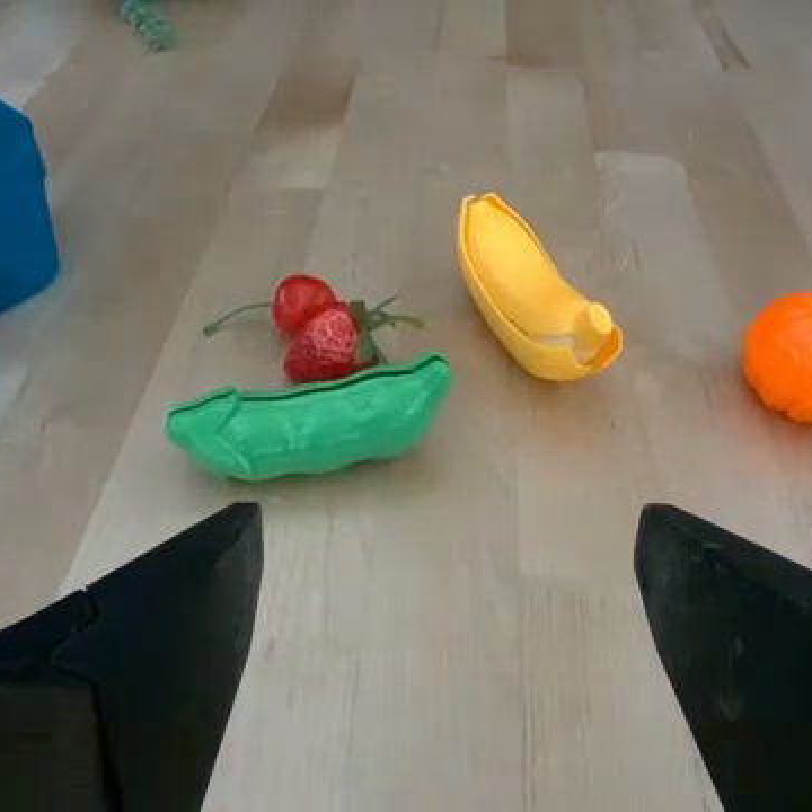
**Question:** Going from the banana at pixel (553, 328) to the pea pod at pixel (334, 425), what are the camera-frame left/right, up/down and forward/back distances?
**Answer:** 0.074 m left / 0.033 m down / 0.022 m back

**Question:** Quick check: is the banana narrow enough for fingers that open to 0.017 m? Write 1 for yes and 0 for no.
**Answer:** 0

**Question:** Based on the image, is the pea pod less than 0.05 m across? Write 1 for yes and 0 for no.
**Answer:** 1

